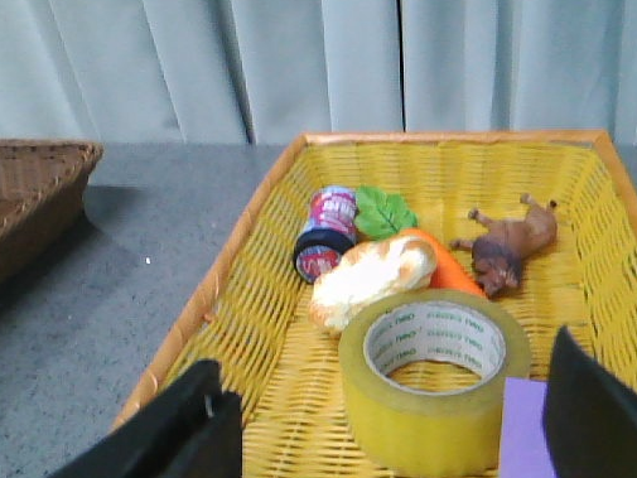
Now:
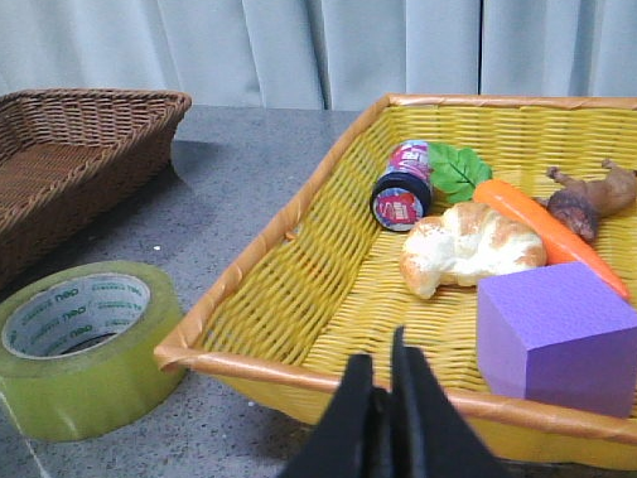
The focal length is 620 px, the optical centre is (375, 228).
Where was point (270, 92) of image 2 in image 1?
[190, 128]
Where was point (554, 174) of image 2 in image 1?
[476, 216]
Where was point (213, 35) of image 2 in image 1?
[126, 73]
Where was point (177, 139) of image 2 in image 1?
[91, 185]
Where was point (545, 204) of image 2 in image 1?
[469, 249]
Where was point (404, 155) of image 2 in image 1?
[324, 206]
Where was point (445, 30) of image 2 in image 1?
[366, 65]
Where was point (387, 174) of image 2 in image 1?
[308, 231]
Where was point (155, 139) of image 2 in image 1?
[64, 195]
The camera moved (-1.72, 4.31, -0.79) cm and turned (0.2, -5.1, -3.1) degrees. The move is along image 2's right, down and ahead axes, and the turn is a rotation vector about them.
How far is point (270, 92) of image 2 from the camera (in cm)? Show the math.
Same point in image 1: (190, 128)
Lens distortion: small
Without the rotation = (190, 128) rotated by (-0.2, 5.1, 3.1) degrees = (254, 124)
Shift in y = 124 - 92 = 32 px
Pixels from centre = 124 - 228 = -104 px
Depth = (focal length × move down - pixels from centre × move ahead) / shift = (620 × 4.31 - (-104) × (-0.79)) / 32 = (2672.2 - 82.16) / 32 = 2590.04 / 32 = 80.9 cm
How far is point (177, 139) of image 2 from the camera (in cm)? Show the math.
Same point in image 1: (91, 185)
Lens distortion: small
Without the rotation = (91, 185) rotated by (-0.2, 5.1, 3.1) degrees = (158, 175)
Shift in y = 175 - 139 = 36 px
Pixels from centre = 175 - 228 = -53 px
Depth = (focal length × move down - pixels from centre × move ahead) / shift = (620 × 4.31 - (-53) × (-0.79)) / 36 = (2672.2 - 41.87) / 36 = 2630.33 / 36 = 73.1 cm
